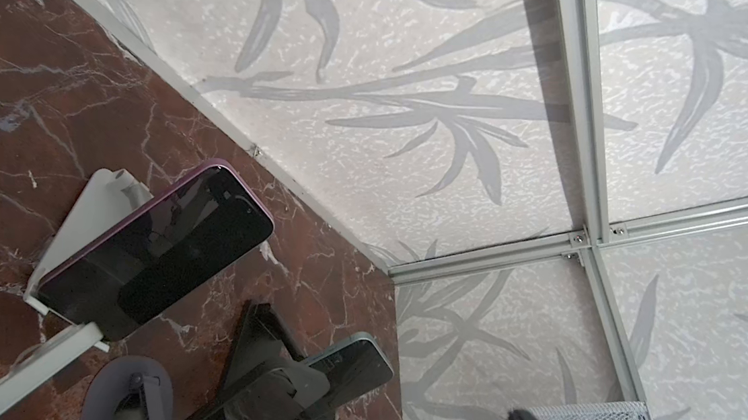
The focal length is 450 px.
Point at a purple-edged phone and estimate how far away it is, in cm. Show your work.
Location: (176, 242)
Edges: (68, 318), (249, 190)
Apparent span = sqrt((249 - 68)^2 + (318 - 190)^2) = 222 px
True span ≈ 14.6 cm
Distance = focal length * true span / apparent span = 450 * 14.6 / 222 = 29.6 cm
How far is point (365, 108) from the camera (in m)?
0.574
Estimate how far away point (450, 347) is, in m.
0.870
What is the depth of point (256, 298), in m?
0.517
